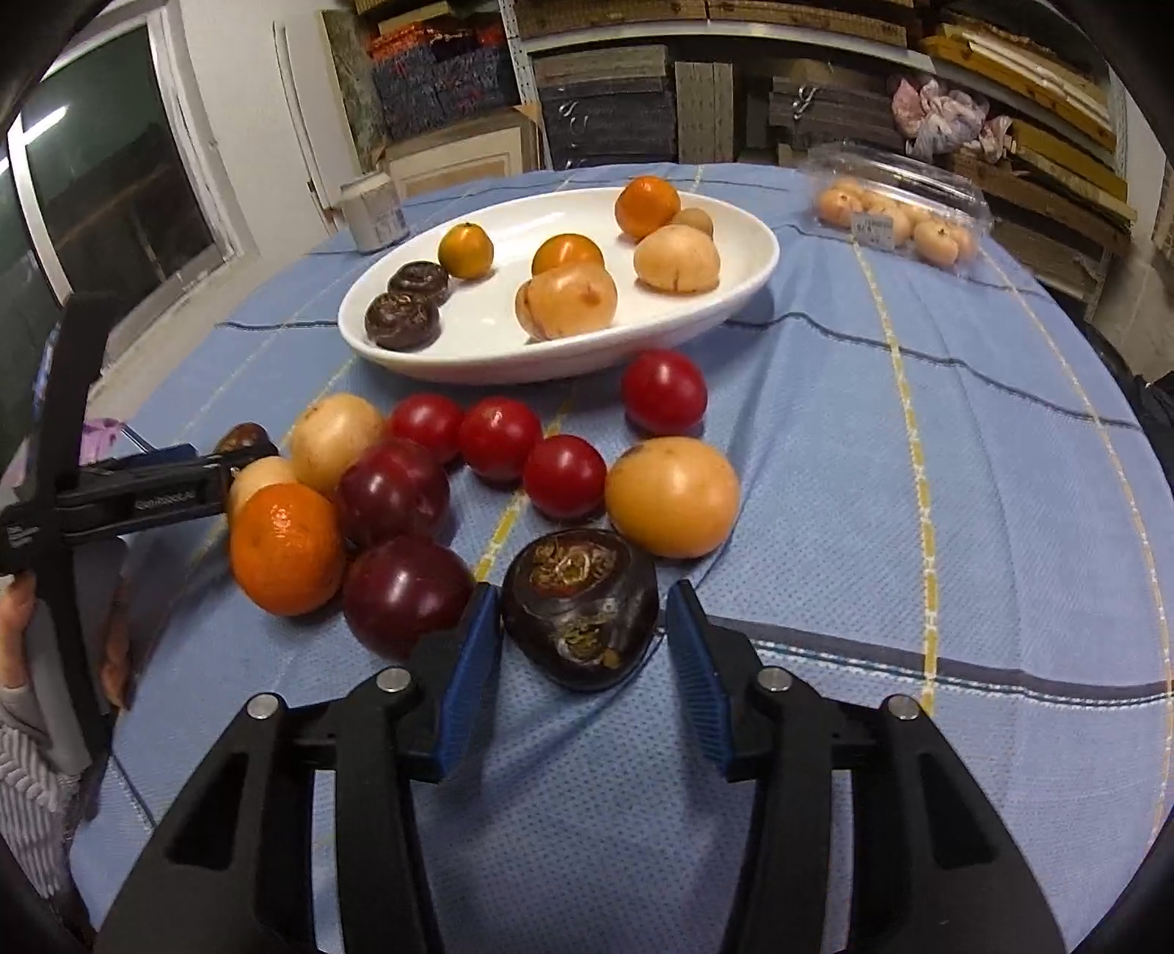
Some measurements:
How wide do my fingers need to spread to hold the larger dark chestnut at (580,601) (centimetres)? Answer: 4.1 centimetres
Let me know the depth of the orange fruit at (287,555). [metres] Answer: 0.119 metres
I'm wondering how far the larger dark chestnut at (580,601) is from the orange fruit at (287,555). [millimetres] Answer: 93 millimetres
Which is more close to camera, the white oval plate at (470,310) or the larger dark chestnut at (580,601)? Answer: The larger dark chestnut
